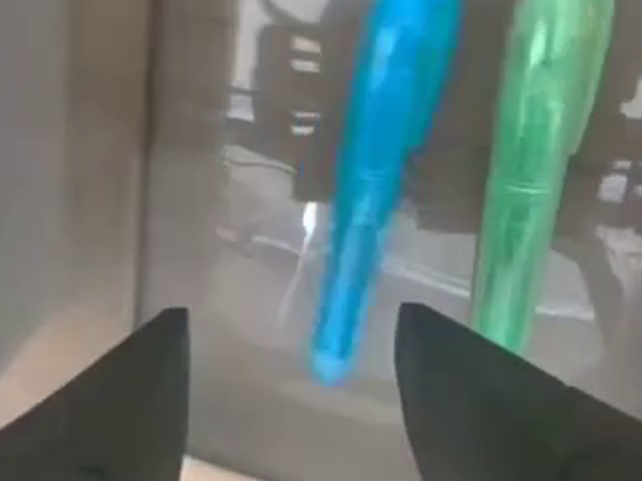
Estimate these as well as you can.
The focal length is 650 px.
I'd like to know the distance between the blue marker located at (x=379, y=157) and the green marker located at (x=540, y=139). Answer in a sentence.
The 3D distance between the blue marker located at (x=379, y=157) and the green marker located at (x=540, y=139) comes to 0.028m.
Can you tell how far the point at (x=147, y=232) is from the camera? Answer in a sentence.
The depth of the point at (x=147, y=232) is 0.155m.
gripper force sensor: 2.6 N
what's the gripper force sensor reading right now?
the gripper force sensor reads 2.6 N.
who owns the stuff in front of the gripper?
can't tell from the photo
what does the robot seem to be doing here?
it looks like the gripper is reaching in to pick up one of the pen-like things.
I need the actual distance from the point at (x=471, y=125) to the point at (x=566, y=49), not the on-screen one. Answer in a sentence.
The distance from the point at (x=471, y=125) to the point at (x=566, y=49) is 0.023m.
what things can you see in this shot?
a blue pen-like object, a green one, a shiny greyish surface, two dark gripper fingers
How far does the camera sit from the blue marker located at (x=379, y=157)? Answer in a sentence.
From the look of it, the blue marker located at (x=379, y=157) is 0.126m from the camera.
